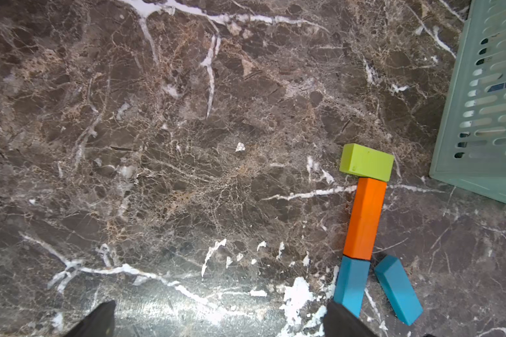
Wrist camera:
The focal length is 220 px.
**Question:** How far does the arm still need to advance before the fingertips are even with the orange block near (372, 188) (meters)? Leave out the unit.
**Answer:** 0.167

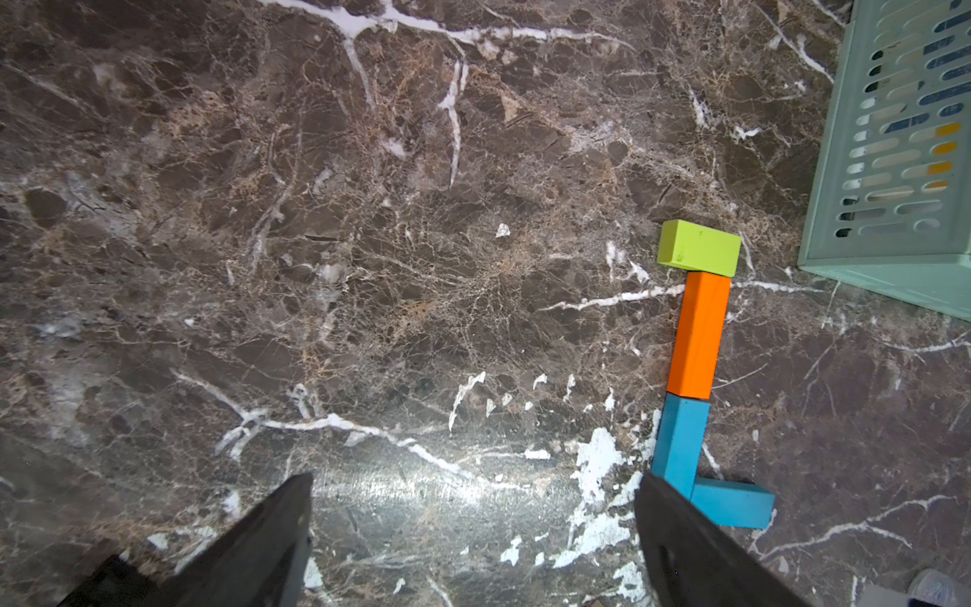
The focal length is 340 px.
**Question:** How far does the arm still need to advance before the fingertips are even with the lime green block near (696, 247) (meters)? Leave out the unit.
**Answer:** 0.179

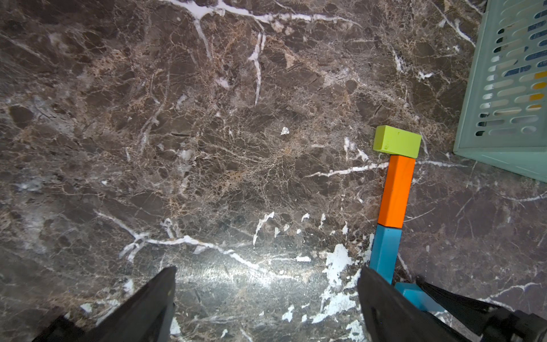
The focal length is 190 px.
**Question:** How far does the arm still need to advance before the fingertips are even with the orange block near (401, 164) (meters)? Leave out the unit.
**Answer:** 0.166

